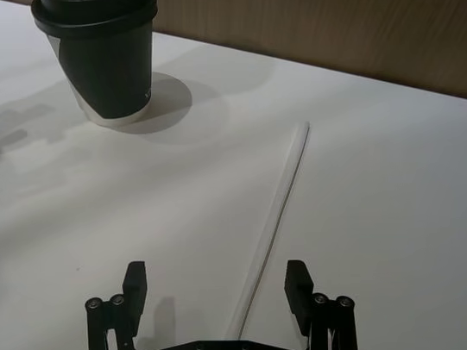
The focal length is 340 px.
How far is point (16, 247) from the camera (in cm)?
22.9
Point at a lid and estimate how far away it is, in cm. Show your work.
Location: (66, 13)
Edge pixels: (33, 13), (155, 13)
Apparent size = 155 - 33 = 122 px
Real size ≈ 8.2 cm
Distance = focal length × real size / apparent size = 340 × 8.2 / 122 = 22.9 cm
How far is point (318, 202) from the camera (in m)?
0.256
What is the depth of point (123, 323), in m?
0.143
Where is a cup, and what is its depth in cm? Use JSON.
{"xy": [98, 30], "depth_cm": 21.8}
